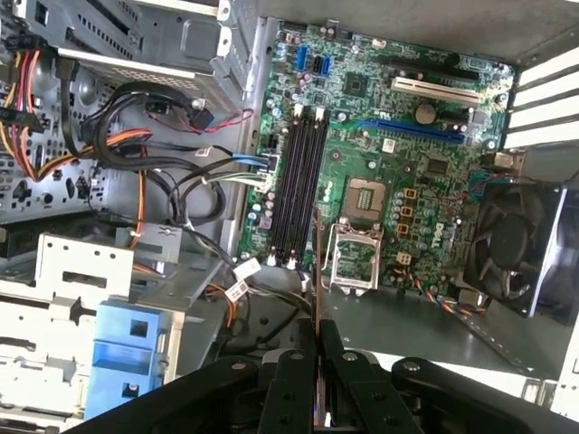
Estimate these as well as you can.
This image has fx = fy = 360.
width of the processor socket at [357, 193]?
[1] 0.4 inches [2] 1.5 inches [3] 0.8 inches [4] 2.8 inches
2
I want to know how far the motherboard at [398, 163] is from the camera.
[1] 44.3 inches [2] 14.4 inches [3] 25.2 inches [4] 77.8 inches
2
